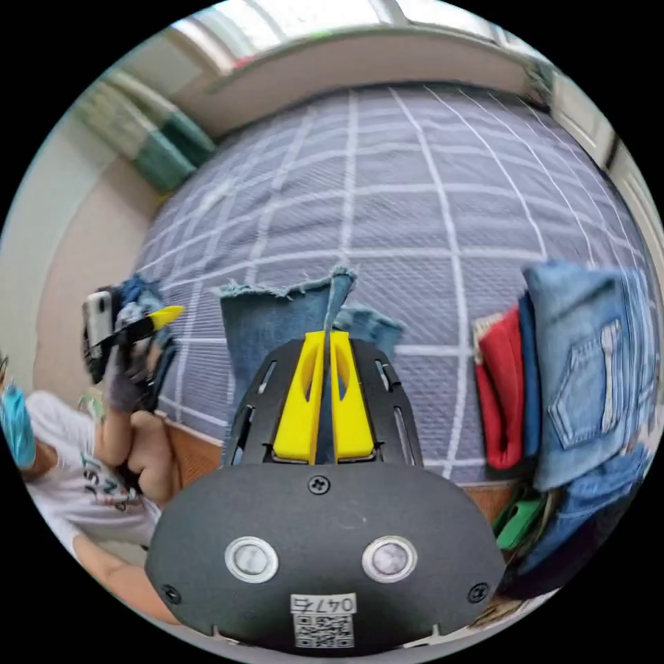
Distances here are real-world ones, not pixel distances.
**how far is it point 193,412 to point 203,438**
approx 2.4 in

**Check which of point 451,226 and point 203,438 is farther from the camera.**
Point 203,438 is deeper.

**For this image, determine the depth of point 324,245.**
Approximately 12.5 in.

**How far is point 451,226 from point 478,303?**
approx 5.4 in

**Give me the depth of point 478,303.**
Close to 9.0 in.

